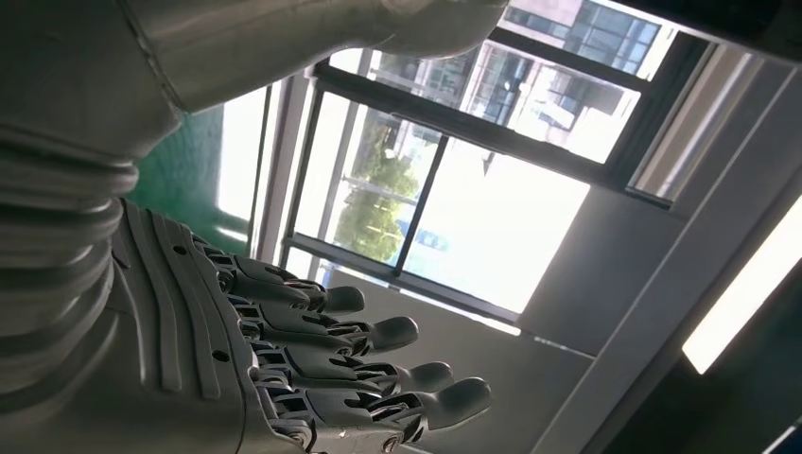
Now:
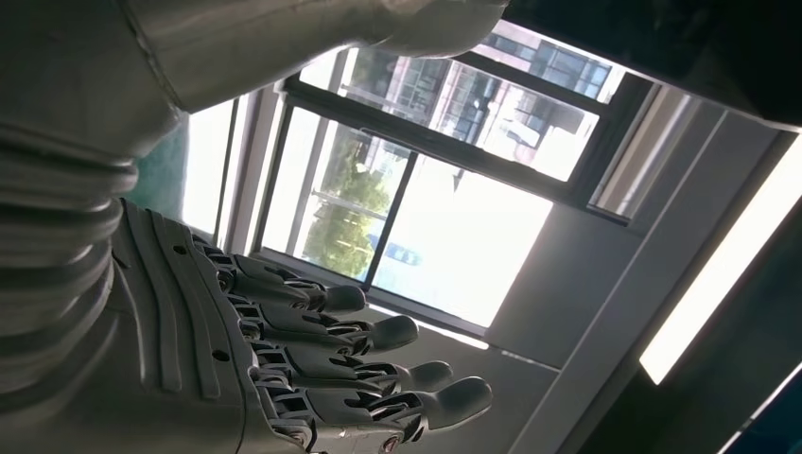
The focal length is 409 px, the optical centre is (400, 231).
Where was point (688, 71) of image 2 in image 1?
[765, 27]
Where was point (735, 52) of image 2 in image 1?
out of view
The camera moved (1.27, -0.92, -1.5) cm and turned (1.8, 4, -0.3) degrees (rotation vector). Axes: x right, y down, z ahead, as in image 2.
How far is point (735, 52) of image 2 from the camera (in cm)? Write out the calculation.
Same point in image 1: out of view, so can't triangulate
Depth by eye: about 48.3 cm
